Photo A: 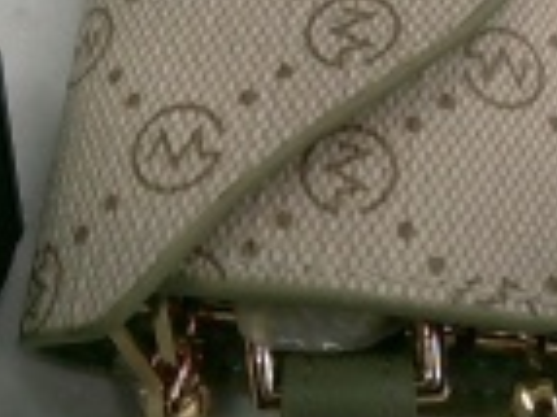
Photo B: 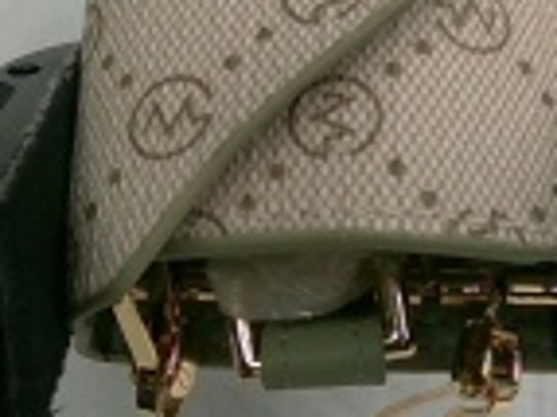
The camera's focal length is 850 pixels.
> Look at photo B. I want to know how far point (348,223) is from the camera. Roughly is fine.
approx. 0.08 meters
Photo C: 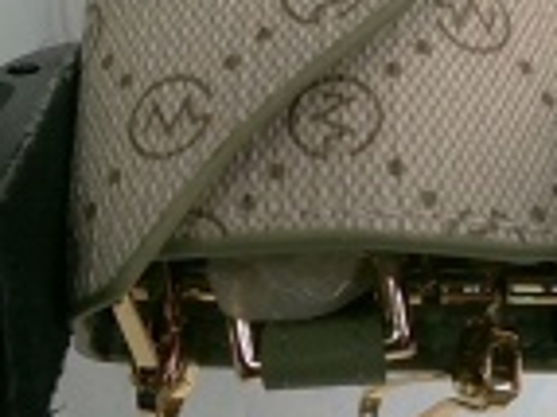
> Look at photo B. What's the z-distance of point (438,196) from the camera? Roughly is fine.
approx. 0.08 meters
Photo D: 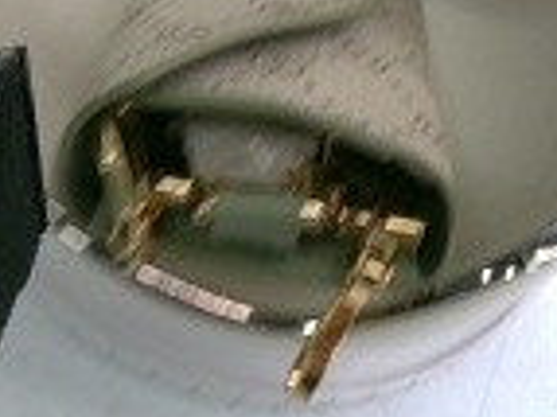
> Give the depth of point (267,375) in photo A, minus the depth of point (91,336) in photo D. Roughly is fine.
-0.11 meters
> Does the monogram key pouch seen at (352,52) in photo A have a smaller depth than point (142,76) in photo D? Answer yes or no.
yes
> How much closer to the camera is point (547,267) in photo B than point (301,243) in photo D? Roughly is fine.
0.06 meters
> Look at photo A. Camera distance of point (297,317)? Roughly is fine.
approx. 0.08 meters
